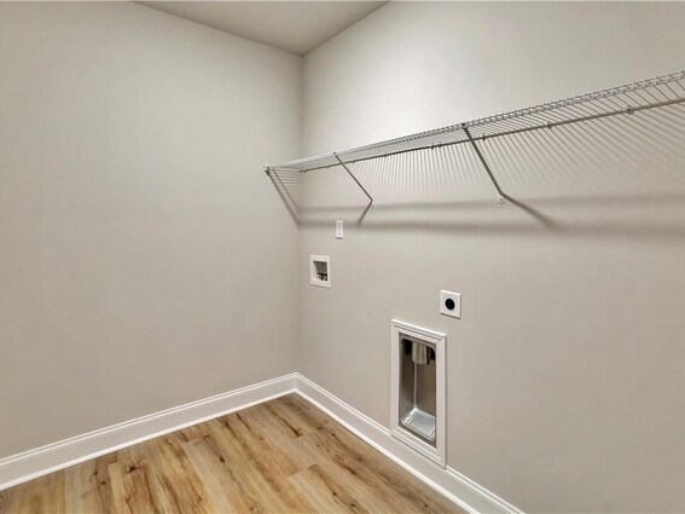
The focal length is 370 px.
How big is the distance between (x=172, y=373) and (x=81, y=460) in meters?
0.59

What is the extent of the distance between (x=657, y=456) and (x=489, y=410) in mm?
560

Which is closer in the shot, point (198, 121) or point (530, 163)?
point (530, 163)

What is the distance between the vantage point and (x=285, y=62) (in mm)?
2587

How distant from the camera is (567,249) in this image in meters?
1.30

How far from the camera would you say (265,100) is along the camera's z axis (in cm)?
251

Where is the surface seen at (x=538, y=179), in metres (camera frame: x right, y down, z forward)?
(0.73, -0.29, 1.36)

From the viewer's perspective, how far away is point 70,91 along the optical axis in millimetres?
1864

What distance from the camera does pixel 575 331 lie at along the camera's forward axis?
4.24ft

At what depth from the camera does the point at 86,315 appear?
1977 mm

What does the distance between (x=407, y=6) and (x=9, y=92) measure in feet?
6.41

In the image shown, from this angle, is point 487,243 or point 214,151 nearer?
point 487,243

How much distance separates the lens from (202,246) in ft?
7.62

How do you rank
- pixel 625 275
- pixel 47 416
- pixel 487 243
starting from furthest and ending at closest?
pixel 47 416 → pixel 487 243 → pixel 625 275

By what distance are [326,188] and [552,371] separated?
1.66m

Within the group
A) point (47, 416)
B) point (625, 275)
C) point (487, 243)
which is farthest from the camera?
point (47, 416)

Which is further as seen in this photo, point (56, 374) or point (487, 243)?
point (56, 374)

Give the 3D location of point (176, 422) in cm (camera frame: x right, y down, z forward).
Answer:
(-103, 103, 229)

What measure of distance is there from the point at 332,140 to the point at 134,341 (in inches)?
67.1

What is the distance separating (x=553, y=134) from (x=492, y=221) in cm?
39

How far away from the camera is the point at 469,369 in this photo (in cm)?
163

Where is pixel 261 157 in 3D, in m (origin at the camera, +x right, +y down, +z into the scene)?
(-0.56, -0.68, 2.52)

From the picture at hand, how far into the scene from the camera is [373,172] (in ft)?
6.79
